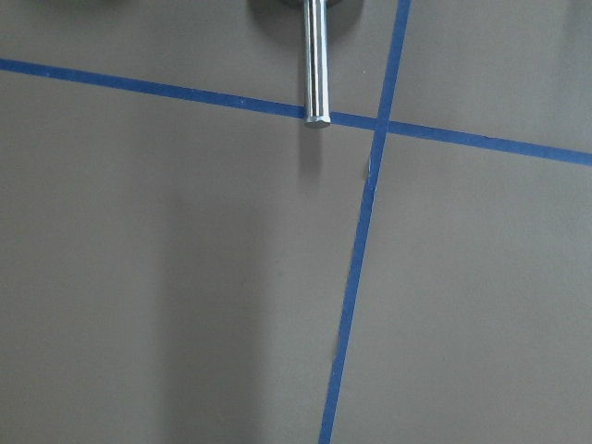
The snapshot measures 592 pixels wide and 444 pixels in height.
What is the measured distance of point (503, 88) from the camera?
1.144ft

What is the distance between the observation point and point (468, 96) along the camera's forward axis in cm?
35.0

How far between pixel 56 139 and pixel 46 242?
9.0 centimetres

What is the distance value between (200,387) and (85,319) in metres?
0.116

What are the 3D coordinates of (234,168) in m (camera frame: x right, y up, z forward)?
(-0.053, 0.044, 0.361)

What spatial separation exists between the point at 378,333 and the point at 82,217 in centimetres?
27.2

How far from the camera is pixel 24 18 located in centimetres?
36.2

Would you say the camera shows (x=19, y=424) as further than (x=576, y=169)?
Yes

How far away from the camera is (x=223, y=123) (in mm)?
359

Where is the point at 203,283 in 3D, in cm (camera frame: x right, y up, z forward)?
(-8.1, -5.4, 36.7)

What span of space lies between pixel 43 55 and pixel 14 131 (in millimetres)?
70

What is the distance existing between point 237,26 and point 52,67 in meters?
0.162

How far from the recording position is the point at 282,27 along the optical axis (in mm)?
354

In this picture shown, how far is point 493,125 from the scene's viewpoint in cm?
35.0

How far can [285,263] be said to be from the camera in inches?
14.29

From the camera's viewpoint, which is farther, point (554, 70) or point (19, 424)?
point (19, 424)

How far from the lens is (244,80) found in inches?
14.05

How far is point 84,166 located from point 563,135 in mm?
401

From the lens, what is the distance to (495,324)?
35.8 cm

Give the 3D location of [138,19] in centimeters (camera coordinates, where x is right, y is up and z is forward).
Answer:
(-13.3, 16.8, 35.8)
